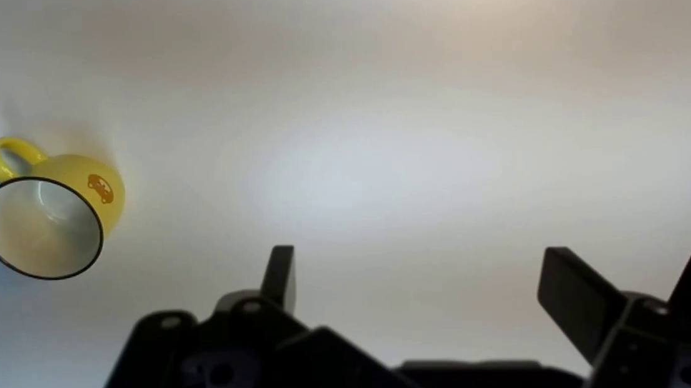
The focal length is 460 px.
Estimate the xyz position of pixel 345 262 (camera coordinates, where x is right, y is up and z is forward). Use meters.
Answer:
(0.000, -0.080, 0.532)

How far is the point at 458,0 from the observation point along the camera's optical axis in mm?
446

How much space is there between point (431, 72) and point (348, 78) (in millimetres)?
84

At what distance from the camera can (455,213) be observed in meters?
0.529

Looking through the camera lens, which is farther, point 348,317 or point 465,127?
point 348,317

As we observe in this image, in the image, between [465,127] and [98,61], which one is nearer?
[98,61]

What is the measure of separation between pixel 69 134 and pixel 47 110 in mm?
28

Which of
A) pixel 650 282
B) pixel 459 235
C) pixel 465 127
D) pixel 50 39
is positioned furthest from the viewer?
pixel 650 282

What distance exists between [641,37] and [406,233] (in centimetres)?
31.6

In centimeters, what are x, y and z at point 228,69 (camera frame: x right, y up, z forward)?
(-11.2, 11.9, 43.9)

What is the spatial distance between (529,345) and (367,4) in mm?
481

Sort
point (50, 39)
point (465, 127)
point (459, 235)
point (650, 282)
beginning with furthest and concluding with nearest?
point (650, 282), point (459, 235), point (465, 127), point (50, 39)

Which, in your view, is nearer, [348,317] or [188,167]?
[188,167]

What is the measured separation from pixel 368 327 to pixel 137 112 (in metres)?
0.361

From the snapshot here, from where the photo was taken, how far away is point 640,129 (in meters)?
0.522

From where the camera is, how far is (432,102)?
47.9 centimetres

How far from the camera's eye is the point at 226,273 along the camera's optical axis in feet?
1.692

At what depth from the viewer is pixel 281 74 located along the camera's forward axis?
0.447 meters

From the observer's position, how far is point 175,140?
45.5 cm

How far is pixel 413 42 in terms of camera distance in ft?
1.490

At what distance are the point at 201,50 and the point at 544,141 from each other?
0.371 meters

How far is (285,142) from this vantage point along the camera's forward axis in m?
0.472

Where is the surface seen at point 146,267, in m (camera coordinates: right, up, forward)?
(-0.220, -0.082, 0.500)
